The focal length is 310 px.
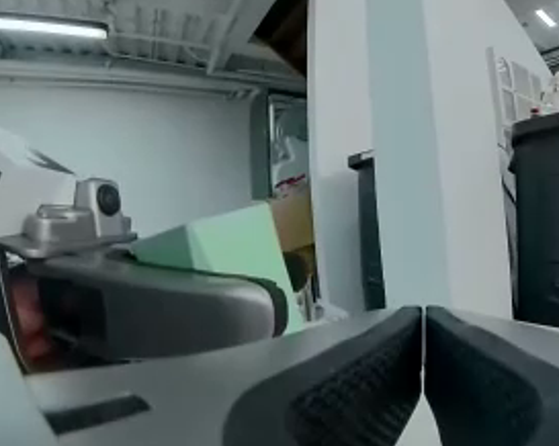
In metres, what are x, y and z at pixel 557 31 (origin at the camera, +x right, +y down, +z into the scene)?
(5.077, -3.669, 3.485)

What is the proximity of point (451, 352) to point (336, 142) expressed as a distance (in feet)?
4.845

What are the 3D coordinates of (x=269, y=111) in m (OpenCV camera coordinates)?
(-0.110, -0.813, 2.310)

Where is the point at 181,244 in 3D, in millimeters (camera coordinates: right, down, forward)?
(-38, 9, 131)

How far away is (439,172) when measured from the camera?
20.43 inches

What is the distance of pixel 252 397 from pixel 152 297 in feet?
0.210

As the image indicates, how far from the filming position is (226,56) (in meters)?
3.180

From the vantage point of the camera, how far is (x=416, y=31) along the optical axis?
51.6 cm

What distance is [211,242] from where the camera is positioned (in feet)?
0.436

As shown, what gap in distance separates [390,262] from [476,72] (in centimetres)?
50.4

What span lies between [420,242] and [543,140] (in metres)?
0.482

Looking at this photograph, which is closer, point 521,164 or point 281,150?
point 521,164

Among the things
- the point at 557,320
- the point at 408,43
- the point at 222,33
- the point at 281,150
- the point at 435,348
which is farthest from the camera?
the point at 222,33

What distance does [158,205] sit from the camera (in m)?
3.902

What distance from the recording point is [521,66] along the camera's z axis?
1.758 meters

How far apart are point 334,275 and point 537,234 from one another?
94.8 cm

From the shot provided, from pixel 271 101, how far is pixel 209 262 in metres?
2.364

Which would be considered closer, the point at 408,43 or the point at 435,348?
the point at 435,348

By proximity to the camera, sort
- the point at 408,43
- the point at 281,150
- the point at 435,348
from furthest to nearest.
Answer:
1. the point at 281,150
2. the point at 408,43
3. the point at 435,348

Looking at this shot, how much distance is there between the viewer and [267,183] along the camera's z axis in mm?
2399

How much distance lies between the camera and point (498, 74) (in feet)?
5.232

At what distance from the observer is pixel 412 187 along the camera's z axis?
0.590 metres

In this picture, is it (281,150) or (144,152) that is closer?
(281,150)
